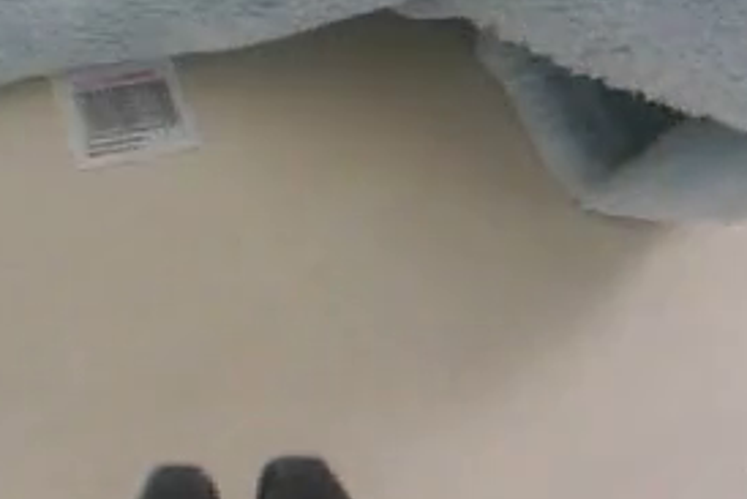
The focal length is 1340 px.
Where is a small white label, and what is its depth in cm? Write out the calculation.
Location: (124, 107)
Opposite edges: (69, 123), (182, 100)
Apparent span = sqrt((182 - 69)^2 + (123 - 100)^2) = 115 px
Physical span ≈ 2.7 cm
Depth = focal length * physical span / apparent span = 1340 * 2.7 / 115 = 31.5 cm
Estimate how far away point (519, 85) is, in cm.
32.5
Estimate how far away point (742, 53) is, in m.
0.271
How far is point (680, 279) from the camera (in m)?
0.318
